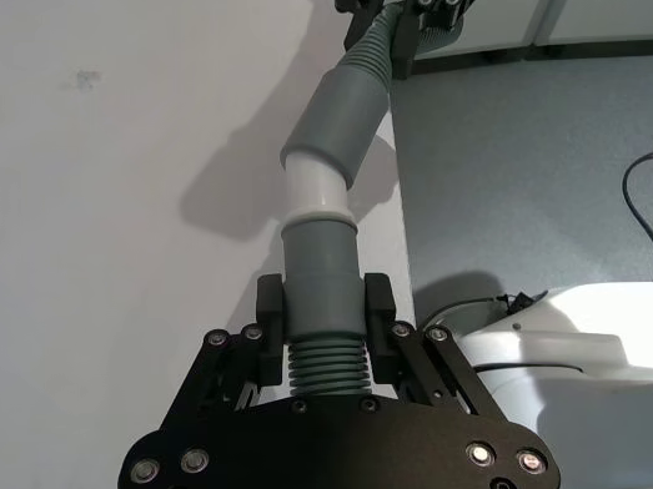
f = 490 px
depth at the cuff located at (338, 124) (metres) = 0.18
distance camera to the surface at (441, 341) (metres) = 0.14
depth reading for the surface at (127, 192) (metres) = 0.30
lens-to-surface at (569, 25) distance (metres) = 1.08
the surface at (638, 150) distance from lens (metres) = 1.13
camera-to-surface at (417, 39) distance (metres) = 0.19
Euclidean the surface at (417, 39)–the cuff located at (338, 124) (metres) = 0.05
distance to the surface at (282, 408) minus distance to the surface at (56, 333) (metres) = -0.13
